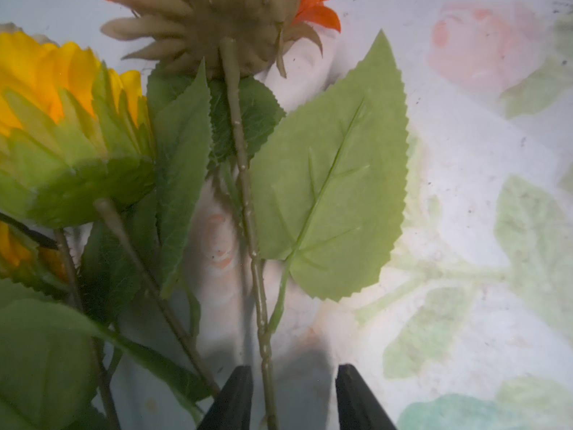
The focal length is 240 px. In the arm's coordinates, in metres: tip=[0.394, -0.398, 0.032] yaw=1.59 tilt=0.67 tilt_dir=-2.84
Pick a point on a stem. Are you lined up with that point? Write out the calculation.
Stem: pixel (254, 241)
Where the gripper would land, going straight down: (301, 354)
Gap right in the picture ~ -0.014 m
Gap up in the picture ~ 0.046 m
Picture right, in the arm's axes = (cos(yaw), sin(yaw)) = (cos(1.59), sin(1.59)) = (-0.019, 1.000)
Picture up, in the arm's axes = (-sin(yaw), cos(yaw)) = (-1.000, -0.019)
Move = gap right * picture right + gap up * picture up = -0.014 * (-0.019, 1.000) + 0.046 * (-1.000, -0.019) = (-0.046, -0.015) m
Target = tip + move = (0.394, -0.398) + (-0.046, -0.015) = (0.348, -0.413) m
Length of the move = sqrt((-0.046)**2 + (-0.015)**2) = 0.048 m
Lined up (within 0.02 m)? 0.048 >= 0.02, so no
